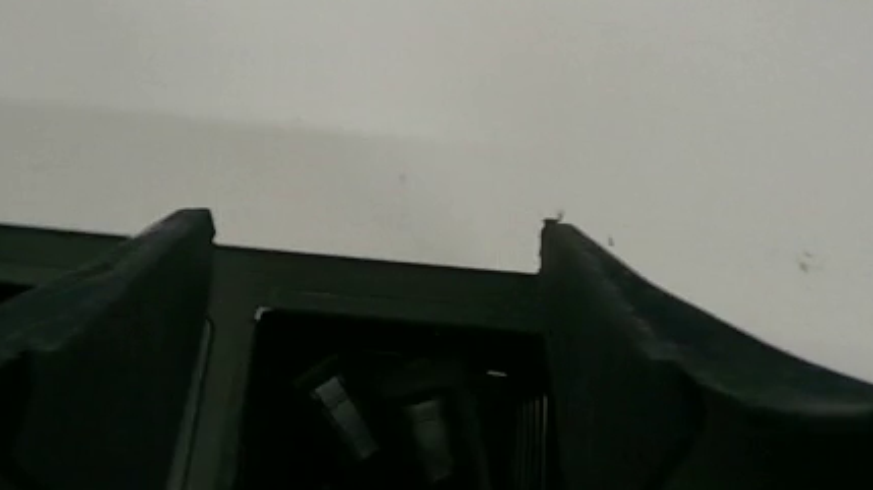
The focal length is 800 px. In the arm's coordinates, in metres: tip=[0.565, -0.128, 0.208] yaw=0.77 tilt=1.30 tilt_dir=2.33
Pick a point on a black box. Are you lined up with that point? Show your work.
Black box: at (381, 285)
Going straight down, the gripper lands at: (373, 302)
Gap right in the picture: about 0.003 m
Gap up in the picture: about 0.004 m
Picture right, in the arm's axes = (cos(yaw), sin(yaw)) = (cos(0.77), sin(0.77)) = (0.718, 0.696)
Picture up, in the arm's axes = (-sin(yaw), cos(yaw)) = (-0.696, 0.718)
Move = gap right * picture right + gap up * picture up = 0.003 * (0.718, 0.696) + 0.004 * (-0.696, 0.718) = (-0.001, 0.005) m
Target = tip + move = (0.565, -0.128) + (-0.001, 0.005) = (0.564, -0.123) m
Distance to move = sqrt((-0.001)^2 + 0.005^2) = 0.005 m
Lined up (within 0.02 m)? 0.005 < 0.02, so yes
